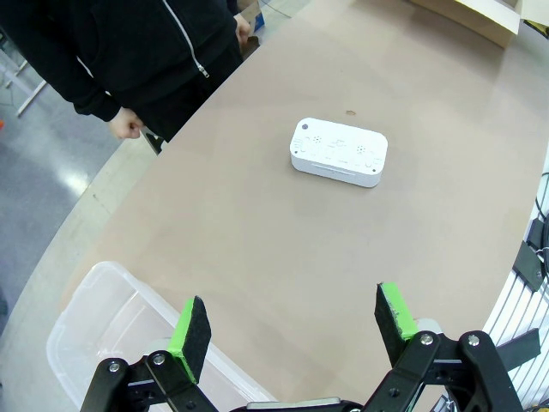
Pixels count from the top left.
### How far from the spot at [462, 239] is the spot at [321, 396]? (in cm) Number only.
30.2

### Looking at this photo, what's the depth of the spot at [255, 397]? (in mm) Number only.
291

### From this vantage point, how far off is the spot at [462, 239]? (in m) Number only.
0.401

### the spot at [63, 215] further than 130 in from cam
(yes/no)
no

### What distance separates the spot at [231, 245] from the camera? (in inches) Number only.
17.9

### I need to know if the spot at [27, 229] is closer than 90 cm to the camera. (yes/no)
no

